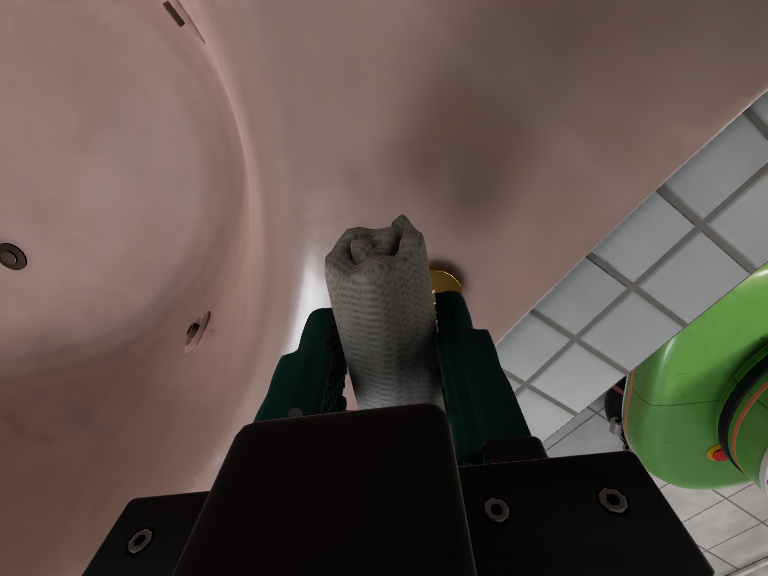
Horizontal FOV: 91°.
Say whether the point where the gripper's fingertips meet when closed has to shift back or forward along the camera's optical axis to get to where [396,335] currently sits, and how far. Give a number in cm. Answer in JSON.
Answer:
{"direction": "back", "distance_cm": 4.7}

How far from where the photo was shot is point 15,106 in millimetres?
614

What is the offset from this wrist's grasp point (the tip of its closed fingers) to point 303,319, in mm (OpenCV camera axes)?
(-56, 5, 99)

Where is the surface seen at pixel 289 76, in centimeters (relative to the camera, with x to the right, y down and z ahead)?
(-4.8, -10.6, 19.1)

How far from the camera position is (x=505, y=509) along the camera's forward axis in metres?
0.060

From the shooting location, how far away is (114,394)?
0.707m

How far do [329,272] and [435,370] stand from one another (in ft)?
0.173

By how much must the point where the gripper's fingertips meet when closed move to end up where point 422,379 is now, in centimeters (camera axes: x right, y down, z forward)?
(1.0, 1.3, -3.2)

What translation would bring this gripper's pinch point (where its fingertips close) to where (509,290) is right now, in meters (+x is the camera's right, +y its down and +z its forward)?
(0.078, -0.015, 0.086)

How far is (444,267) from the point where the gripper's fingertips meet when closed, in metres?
0.092

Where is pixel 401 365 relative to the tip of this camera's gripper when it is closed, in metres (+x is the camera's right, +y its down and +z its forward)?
(0.003, 0.007, -0.043)

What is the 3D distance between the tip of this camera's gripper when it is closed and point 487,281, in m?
0.107

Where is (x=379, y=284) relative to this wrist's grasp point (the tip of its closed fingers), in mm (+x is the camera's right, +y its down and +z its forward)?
(-3, -18, -55)

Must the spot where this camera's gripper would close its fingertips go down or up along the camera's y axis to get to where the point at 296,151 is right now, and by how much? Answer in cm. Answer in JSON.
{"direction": "up", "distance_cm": 9.1}

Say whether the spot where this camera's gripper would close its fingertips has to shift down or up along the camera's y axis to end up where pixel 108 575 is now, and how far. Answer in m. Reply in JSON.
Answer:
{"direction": "down", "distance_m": 0.030}

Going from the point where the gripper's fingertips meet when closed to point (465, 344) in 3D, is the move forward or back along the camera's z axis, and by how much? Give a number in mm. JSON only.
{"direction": "back", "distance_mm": 43}

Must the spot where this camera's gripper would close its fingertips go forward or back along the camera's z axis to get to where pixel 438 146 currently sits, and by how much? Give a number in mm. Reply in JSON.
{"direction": "forward", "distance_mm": 48}

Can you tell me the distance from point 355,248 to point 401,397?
1.92 inches

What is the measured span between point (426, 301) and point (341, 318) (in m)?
0.028

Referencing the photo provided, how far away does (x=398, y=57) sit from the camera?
0.187m
